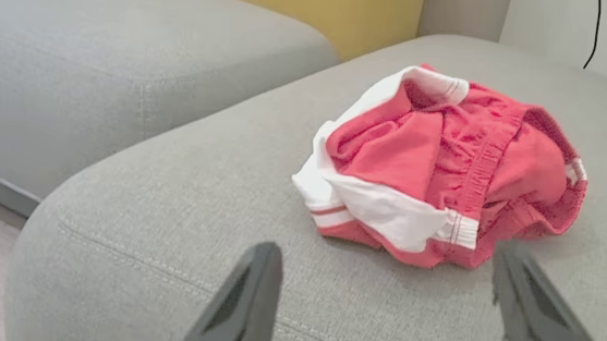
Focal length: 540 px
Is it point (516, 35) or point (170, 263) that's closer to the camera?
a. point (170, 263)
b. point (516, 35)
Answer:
a.
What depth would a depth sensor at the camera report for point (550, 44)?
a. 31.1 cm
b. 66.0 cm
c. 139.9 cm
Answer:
c.
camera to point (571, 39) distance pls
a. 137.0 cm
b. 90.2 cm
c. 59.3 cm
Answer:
a.
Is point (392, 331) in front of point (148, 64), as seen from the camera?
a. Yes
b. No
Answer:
a.
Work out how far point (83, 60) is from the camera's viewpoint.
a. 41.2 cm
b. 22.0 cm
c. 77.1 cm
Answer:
c.
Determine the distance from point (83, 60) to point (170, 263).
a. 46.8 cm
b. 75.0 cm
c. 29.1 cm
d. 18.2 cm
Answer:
a.
